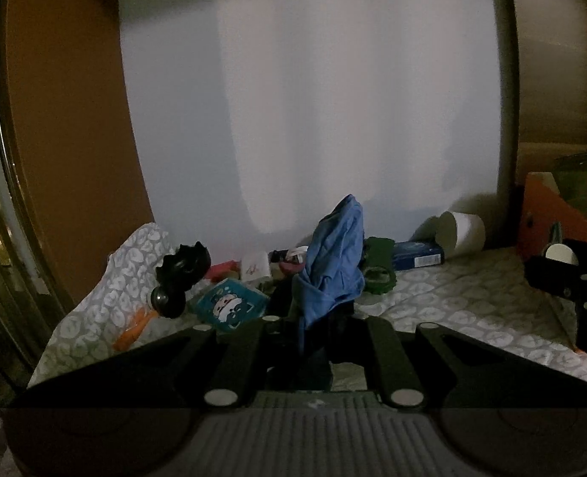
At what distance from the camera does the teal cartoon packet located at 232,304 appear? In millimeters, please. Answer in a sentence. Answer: The teal cartoon packet located at 232,304 lies at roughly 275 mm from the camera.
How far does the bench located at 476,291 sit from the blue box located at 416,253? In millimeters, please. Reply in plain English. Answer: Straight-line distance, the blue box located at 416,253 to the bench located at 476,291: 77 mm.
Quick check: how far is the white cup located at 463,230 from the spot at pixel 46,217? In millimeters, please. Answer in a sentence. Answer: The distance separating the white cup located at 463,230 and the spot at pixel 46,217 is roughly 401 mm.
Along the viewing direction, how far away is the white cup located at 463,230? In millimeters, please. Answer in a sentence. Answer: The camera sees the white cup located at 463,230 at a depth of 301 mm.
